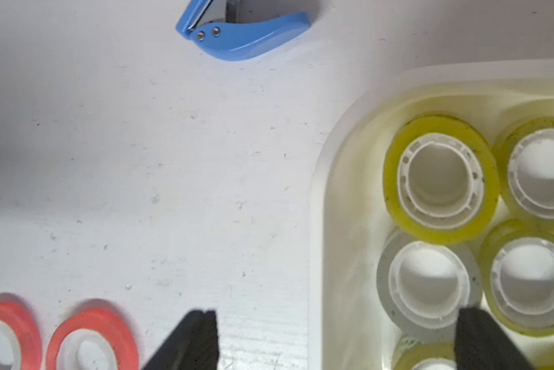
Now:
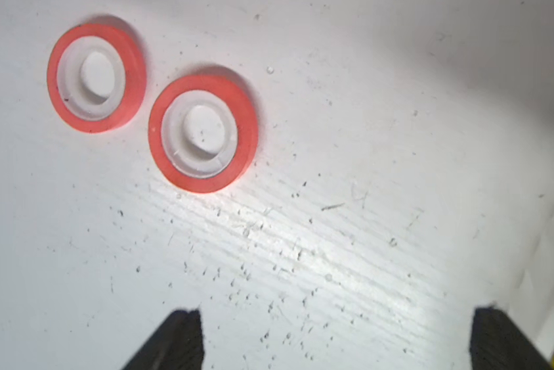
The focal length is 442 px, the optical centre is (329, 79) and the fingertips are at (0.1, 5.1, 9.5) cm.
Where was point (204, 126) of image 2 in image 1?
[93, 356]
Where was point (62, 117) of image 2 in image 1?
out of view
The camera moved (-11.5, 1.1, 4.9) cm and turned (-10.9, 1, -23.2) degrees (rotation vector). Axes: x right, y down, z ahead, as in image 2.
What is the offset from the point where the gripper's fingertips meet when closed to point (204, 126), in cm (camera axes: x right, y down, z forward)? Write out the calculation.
Same point in image 1: (93, 356)
Lens distortion: small
Corrected for the turn = (93, 356) rotated by (10.9, -1, 23.2) degrees = (32, 149)
Shift in x = 32 - 204 = -172 px
Pixels from centre = 32 - 329 = -297 px
Depth = (focal length × move right - pixels from centre × move ahead) / shift = (442 × (-11.5) - (-297) × 4.9) / (-172) = (-5083 - (-1455.3)) / (-172) = -3627.7 / (-172) = 21.1 cm
Right of the camera = (x - centre x) × depth / focal length = (204 - 329) × 21.1 / 442 = -6.0 cm
Down from the camera = (y - centre y) × depth / focal length = (126 - 79) × 21.1 / 442 = 2.2 cm
Offset = (right, down, depth) - fingertips = (-6.0, 2.2, 21.1) - (0.1, 5.1, 9.5) = (-6.1, -2.9, 11.6) cm
Between the fingers? no
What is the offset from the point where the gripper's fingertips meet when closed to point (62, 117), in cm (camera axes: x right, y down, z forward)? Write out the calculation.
Same point in image 1: out of view, so can't triangulate
Depth ≈ 22.3 cm
Right of the camera = (x - centre x) × depth / focal length = (62 - 329) × 22.3 / 442 = -13.5 cm
Down from the camera = (y - centre y) × depth / focal length = (117 - 79) × 22.3 / 442 = 1.9 cm
Offset = (right, down, depth) - fingertips = (-13.5, 1.9, 22.3) - (0.1, 5.1, 9.5) = (-13.6, -3.2, 12.8) cm
Between the fingers? no
